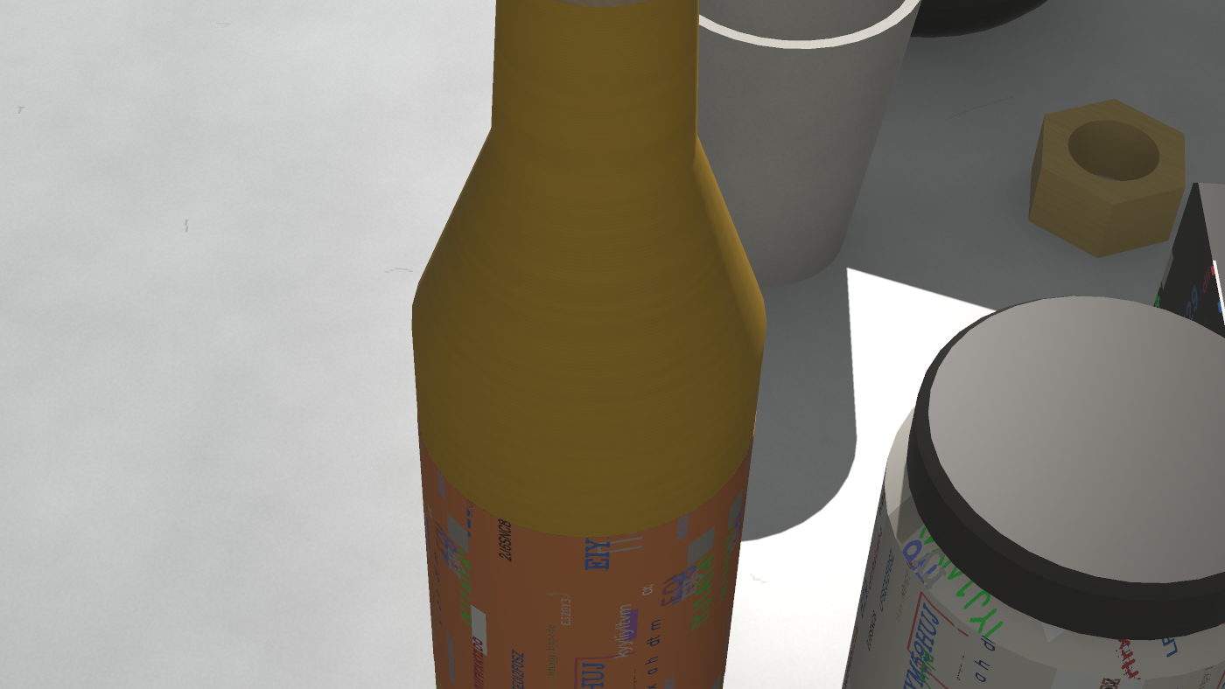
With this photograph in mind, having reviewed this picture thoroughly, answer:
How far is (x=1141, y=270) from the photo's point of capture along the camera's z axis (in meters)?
0.547

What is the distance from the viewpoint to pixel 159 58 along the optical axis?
598 mm

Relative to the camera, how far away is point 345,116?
582 millimetres

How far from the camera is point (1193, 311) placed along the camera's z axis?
0.452 meters

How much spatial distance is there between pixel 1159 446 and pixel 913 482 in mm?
42

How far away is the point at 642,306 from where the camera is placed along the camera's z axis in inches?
12.19

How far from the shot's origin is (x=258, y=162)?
0.568m

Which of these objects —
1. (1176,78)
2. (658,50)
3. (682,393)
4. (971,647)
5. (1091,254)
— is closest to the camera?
(658,50)

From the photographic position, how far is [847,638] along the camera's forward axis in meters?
0.463

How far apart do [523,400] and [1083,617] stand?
0.097 metres

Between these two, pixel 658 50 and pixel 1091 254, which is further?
pixel 1091 254

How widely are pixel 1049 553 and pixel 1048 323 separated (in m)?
0.052

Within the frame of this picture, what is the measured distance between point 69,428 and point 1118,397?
0.270m

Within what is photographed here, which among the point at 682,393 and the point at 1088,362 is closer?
the point at 682,393

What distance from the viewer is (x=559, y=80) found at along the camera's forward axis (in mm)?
285

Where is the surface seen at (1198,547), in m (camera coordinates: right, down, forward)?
(0.095, 0.033, 0.325)

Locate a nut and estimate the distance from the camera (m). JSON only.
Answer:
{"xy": [1113, 155], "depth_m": 0.567}

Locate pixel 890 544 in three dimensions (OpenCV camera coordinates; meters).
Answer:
(0.049, 0.035, 0.354)
